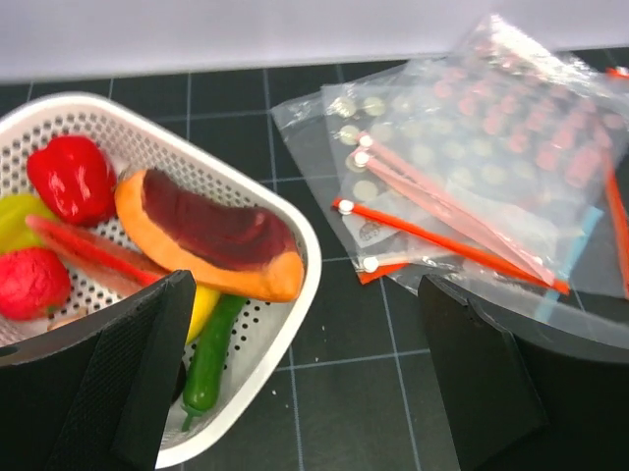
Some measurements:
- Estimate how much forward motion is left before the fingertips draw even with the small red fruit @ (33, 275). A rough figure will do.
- 4 in.
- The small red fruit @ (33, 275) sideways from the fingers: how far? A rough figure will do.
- Left 10 in.
